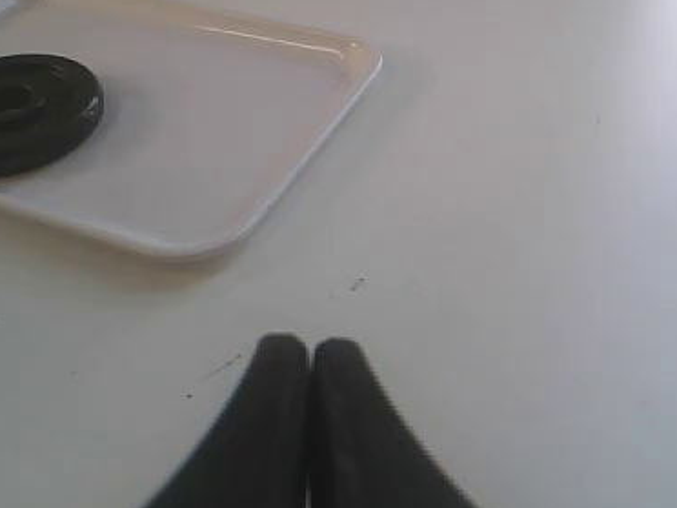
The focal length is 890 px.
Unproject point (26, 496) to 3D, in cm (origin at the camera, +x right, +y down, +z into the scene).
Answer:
(-10.2, 7.8, 30.3)

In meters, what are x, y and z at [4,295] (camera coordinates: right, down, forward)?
(-0.138, 0.017, 0.372)

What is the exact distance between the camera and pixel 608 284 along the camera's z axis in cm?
36.4

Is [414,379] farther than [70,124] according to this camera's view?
No

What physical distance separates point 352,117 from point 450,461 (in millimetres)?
209

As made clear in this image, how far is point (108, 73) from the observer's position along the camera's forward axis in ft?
1.64

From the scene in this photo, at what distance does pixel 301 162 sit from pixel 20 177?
13.7cm

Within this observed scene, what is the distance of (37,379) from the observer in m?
0.34

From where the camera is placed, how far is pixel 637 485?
29.9 centimetres

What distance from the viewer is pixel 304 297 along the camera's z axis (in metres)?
0.36

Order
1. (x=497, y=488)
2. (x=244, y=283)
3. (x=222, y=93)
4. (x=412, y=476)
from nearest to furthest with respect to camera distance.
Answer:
1. (x=412, y=476)
2. (x=497, y=488)
3. (x=244, y=283)
4. (x=222, y=93)

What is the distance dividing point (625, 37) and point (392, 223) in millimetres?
210

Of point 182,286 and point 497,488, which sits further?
point 182,286

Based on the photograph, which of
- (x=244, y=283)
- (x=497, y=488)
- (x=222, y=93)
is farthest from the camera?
(x=222, y=93)

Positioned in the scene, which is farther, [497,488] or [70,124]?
[70,124]

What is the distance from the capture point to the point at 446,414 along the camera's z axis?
12.61 inches

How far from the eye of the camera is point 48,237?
1.307 feet

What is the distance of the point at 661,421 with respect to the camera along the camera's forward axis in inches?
12.43

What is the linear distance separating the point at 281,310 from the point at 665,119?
0.22 metres

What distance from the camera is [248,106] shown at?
1.541 ft

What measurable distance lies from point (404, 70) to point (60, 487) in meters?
0.29

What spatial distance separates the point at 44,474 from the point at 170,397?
0.158ft

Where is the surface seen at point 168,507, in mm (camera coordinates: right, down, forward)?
(-14, 21, 78)
